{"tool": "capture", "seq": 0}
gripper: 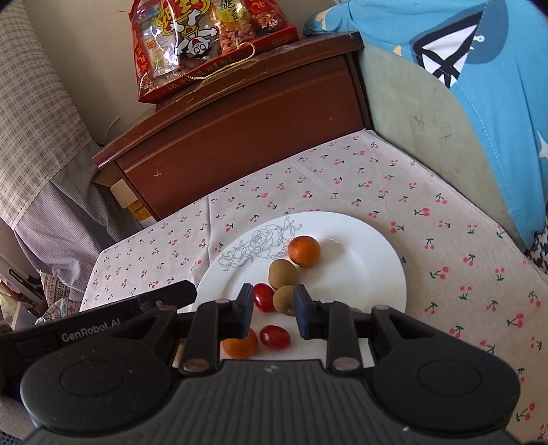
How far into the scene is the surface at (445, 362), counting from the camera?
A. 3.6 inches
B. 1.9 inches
B
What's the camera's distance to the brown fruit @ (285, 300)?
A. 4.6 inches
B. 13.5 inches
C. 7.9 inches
C
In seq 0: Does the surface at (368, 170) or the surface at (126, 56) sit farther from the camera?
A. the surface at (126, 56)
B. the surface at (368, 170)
A
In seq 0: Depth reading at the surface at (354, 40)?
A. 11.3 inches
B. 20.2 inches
A
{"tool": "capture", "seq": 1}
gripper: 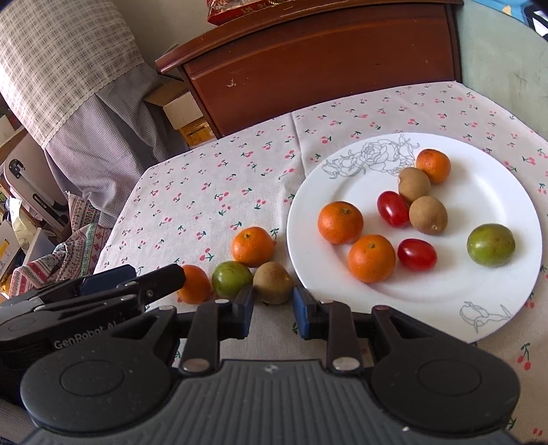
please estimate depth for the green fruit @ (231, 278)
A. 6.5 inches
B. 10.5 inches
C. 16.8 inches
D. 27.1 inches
A
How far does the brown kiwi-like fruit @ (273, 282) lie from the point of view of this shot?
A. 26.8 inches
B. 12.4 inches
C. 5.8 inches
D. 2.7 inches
C
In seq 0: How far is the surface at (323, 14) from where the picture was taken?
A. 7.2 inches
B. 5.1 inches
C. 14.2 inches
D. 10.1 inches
C
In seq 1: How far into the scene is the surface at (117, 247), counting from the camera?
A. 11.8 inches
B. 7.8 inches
A
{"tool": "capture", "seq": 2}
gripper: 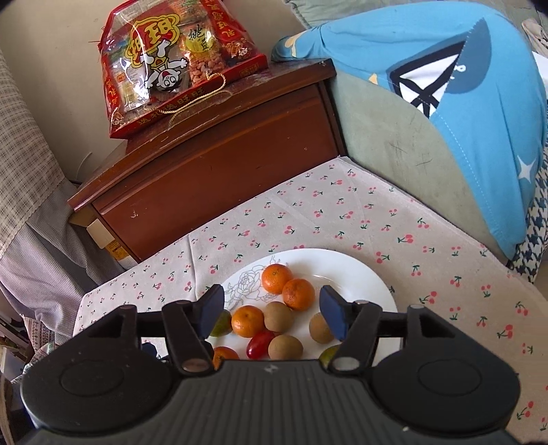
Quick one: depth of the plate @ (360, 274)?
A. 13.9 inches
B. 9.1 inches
B
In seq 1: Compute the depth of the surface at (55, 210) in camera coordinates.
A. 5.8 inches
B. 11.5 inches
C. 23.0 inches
C
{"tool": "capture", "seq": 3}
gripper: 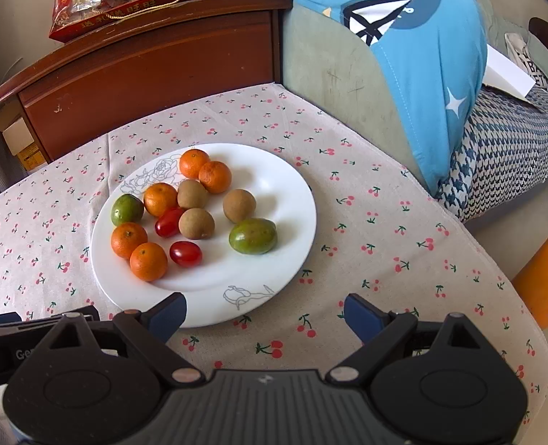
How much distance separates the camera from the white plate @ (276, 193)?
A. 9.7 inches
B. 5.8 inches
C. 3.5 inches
A
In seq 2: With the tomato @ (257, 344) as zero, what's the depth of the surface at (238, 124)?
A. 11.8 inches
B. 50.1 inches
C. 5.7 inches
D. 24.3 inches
C
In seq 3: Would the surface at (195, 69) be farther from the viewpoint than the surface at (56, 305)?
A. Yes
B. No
A
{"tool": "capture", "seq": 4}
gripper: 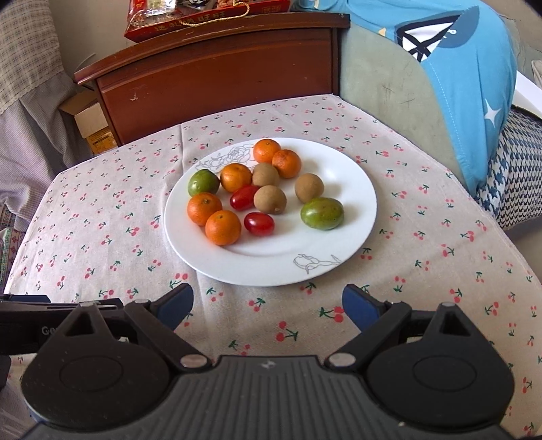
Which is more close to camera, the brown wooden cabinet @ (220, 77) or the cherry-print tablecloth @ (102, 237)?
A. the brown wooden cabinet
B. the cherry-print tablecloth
B
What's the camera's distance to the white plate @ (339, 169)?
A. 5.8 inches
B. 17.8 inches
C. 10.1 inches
C
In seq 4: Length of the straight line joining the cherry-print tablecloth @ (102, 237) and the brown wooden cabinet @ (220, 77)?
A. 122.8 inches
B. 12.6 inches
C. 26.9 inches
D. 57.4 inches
B
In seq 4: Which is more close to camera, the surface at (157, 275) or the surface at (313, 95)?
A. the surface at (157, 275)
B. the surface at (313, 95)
A
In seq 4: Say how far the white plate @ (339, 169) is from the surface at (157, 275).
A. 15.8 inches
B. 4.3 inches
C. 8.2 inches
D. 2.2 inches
C
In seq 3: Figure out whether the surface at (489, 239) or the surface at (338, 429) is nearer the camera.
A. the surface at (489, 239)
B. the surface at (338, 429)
B
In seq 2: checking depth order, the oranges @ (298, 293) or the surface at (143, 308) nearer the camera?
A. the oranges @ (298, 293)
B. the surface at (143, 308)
A
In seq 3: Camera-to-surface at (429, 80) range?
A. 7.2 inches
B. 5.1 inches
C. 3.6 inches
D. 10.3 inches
A
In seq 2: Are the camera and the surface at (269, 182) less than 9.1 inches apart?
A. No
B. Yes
A
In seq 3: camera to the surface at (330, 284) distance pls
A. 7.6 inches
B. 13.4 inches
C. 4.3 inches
A
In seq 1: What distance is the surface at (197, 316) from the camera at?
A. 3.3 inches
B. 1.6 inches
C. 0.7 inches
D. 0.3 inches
A
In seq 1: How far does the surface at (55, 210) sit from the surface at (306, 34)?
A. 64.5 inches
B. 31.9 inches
B
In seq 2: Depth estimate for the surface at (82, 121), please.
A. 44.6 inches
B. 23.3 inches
B
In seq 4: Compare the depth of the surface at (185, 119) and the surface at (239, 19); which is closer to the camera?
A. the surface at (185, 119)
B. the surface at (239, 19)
B
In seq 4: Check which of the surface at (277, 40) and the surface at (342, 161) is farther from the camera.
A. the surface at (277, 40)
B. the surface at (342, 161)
A
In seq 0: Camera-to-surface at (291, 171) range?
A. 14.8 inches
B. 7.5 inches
A
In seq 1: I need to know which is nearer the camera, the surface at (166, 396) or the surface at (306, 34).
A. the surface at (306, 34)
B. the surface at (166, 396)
B
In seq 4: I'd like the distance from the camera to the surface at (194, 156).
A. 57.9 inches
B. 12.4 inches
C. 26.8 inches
B
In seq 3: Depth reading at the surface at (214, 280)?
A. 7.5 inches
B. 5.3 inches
A
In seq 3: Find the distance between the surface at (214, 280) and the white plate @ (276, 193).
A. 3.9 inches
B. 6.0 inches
A
